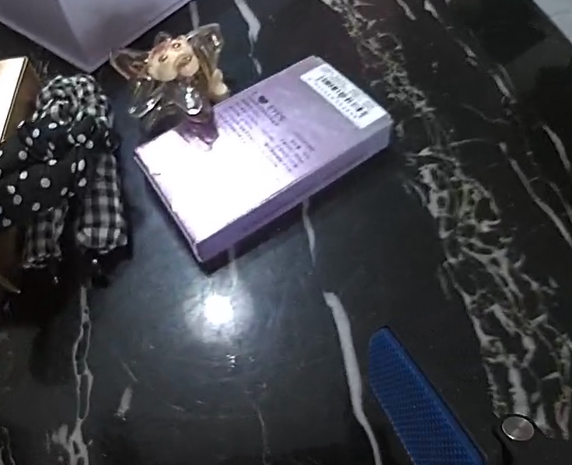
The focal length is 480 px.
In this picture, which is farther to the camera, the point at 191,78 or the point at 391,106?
the point at 391,106

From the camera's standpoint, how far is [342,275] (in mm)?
165

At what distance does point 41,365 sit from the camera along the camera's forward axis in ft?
0.487

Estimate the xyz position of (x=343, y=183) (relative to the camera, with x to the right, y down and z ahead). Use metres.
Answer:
(0.022, -0.018, 0.184)

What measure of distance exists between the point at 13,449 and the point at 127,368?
0.051 meters

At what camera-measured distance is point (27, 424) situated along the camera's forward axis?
13.7 cm

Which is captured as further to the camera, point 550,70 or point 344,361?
point 550,70

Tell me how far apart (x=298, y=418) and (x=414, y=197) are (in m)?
0.091

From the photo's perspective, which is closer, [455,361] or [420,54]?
[455,361]

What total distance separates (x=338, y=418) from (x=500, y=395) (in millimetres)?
55

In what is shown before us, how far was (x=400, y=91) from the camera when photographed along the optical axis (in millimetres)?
207

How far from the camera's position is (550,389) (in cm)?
14.2

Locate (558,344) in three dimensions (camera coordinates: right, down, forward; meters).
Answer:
(0.100, 0.041, 0.149)

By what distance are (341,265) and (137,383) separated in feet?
0.261

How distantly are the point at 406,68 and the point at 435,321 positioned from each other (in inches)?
4.76

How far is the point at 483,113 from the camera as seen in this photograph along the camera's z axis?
0.656 ft

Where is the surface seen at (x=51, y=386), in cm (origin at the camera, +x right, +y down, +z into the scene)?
(-7.7, 5.5, 14.5)

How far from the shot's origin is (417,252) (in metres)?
0.169

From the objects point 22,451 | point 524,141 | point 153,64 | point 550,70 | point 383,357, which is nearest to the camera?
point 383,357

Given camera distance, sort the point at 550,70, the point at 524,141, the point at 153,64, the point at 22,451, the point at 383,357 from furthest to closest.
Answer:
1. the point at 550,70
2. the point at 524,141
3. the point at 153,64
4. the point at 22,451
5. the point at 383,357

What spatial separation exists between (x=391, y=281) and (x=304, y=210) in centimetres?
4.2

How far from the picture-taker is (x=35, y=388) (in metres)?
0.144

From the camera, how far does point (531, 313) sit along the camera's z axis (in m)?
0.155
